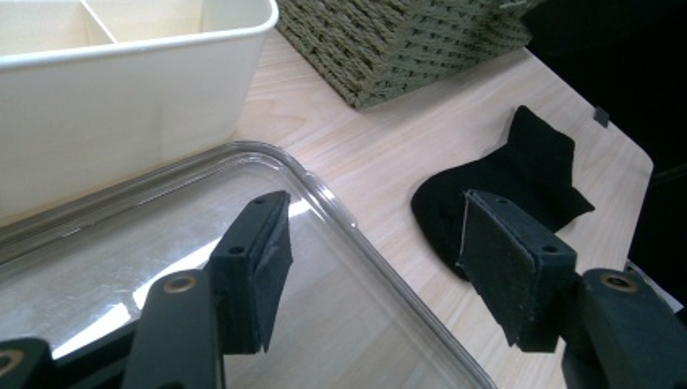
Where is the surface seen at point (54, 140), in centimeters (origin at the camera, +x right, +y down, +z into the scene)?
(-9.7, -1.8, 11.7)

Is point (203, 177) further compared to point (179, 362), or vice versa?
point (203, 177)

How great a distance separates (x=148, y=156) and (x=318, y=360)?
11.8 centimetres

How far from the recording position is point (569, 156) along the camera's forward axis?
0.348 meters

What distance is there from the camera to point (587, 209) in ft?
0.930

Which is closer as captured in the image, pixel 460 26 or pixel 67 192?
pixel 67 192

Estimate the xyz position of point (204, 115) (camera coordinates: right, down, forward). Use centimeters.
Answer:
(-6.4, -3.6, 16.2)

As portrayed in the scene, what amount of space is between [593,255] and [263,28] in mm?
299

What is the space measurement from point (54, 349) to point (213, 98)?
0.111m

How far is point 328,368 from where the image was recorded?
0.152 m

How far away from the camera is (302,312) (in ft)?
0.529

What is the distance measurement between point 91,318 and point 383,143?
0.194m

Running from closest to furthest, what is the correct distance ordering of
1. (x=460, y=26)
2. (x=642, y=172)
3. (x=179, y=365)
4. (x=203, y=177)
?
(x=179, y=365), (x=203, y=177), (x=460, y=26), (x=642, y=172)

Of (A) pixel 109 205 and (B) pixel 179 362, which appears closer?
(B) pixel 179 362

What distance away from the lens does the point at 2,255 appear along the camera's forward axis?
128 mm

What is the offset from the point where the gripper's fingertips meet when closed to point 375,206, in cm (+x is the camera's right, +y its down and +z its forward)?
(0.9, 0.0, 10.5)

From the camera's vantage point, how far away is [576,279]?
0.226 feet

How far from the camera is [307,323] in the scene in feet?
0.523

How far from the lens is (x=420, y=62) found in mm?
273

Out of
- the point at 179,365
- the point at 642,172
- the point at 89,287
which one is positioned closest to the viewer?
the point at 179,365

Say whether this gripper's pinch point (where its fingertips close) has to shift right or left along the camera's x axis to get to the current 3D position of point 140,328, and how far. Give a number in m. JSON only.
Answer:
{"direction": "left", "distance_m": 0.041}

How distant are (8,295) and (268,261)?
0.112m

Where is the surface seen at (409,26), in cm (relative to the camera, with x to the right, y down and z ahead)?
(4.0, -10.4, 21.6)

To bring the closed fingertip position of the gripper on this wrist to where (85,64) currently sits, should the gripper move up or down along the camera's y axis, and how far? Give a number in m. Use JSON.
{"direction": "up", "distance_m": 0.046}

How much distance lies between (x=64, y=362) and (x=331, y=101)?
227mm

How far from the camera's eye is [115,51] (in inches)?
4.16

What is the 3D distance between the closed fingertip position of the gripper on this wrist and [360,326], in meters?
0.078
